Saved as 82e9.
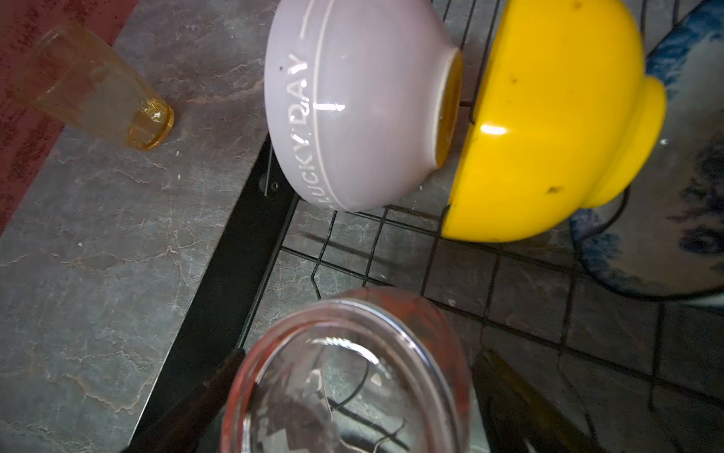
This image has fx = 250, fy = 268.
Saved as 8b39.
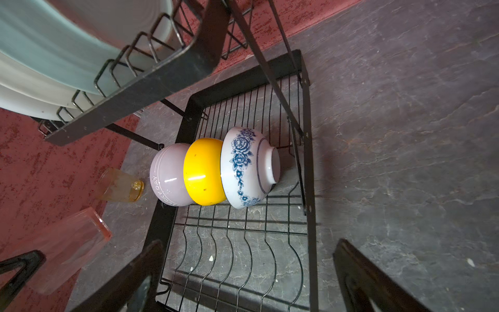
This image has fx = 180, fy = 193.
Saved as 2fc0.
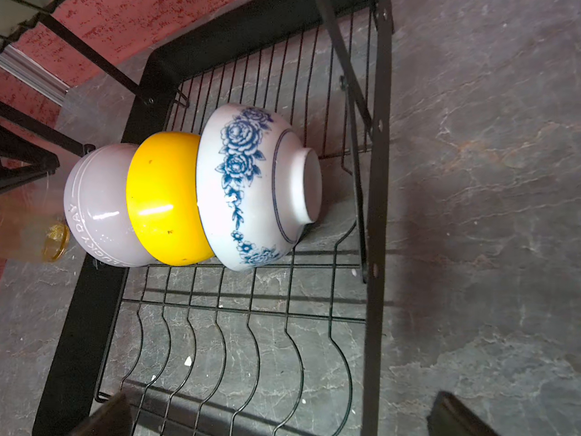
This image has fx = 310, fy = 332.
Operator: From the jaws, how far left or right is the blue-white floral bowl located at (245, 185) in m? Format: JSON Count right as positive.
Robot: {"right_m": -0.016}
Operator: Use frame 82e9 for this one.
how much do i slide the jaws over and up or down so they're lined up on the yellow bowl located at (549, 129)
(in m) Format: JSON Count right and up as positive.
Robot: {"right_m": 0.059, "up_m": 0.076}
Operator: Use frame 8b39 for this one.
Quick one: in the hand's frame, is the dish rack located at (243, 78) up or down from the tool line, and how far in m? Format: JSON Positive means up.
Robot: {"up_m": 0.050}
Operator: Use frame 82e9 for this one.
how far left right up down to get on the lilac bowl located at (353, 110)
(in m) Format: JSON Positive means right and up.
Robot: {"right_m": 0.000, "up_m": 0.079}
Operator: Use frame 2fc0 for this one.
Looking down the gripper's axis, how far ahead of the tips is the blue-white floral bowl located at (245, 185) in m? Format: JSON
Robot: {"value_m": 0.115}
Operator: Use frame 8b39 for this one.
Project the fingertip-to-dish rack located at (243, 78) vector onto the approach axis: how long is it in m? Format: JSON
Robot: {"value_m": 0.336}
